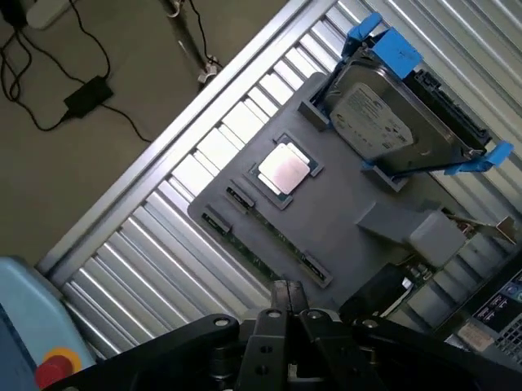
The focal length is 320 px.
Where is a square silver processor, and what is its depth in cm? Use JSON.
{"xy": [283, 167], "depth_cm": 32.5}
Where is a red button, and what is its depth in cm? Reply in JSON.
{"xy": [57, 366], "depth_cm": 29.7}
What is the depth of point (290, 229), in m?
0.341
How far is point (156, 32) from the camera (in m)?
1.170
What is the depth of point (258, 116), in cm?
34.6
